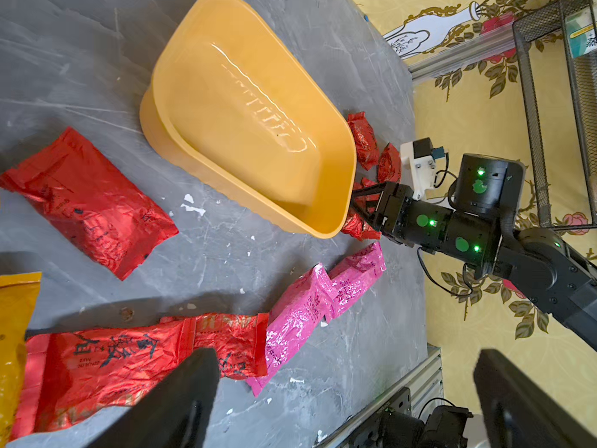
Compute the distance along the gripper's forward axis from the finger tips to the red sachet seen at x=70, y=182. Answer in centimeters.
11 cm
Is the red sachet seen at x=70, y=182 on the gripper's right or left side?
Left
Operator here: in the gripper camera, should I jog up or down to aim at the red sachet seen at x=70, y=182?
Up
